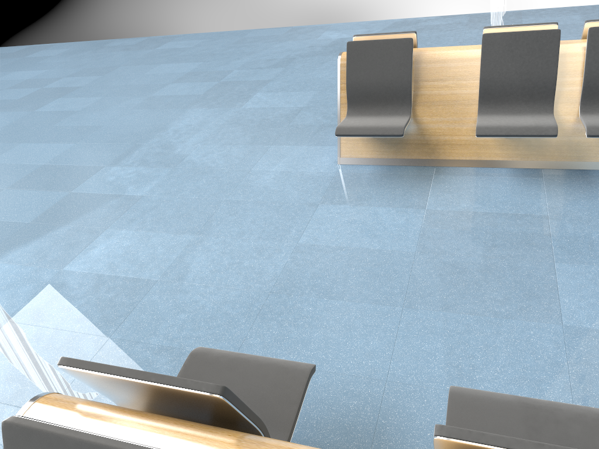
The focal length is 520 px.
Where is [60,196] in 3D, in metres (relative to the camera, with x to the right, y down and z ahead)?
(-2.01, -0.24, 4.37)

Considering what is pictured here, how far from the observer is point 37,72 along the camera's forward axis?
8638 mm

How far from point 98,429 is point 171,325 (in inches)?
59.4

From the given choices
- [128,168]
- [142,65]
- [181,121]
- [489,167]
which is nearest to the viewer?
[489,167]

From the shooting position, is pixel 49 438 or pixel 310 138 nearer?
pixel 49 438

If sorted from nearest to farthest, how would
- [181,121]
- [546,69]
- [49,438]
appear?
[49,438] → [546,69] → [181,121]

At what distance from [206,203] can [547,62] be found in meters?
2.58

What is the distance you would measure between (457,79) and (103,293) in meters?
2.82

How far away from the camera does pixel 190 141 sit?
506 centimetres

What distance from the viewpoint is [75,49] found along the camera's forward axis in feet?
32.6

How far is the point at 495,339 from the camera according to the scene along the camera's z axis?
94.4 inches

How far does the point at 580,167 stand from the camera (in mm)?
3610

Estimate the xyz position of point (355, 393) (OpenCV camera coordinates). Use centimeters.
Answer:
(24, 73, 224)

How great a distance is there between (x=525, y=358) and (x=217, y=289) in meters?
1.65

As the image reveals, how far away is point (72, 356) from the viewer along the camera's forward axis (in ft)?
8.77

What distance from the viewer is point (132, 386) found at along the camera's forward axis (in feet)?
4.37

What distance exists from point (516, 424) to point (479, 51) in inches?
113

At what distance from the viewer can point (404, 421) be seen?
2.09 m

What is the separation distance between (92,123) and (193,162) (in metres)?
2.05

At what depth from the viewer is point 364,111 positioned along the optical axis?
3981 millimetres

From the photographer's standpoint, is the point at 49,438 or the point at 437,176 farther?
the point at 437,176

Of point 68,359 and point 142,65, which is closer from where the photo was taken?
point 68,359

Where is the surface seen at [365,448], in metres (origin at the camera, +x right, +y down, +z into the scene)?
(0.26, 0.87, 2.02)
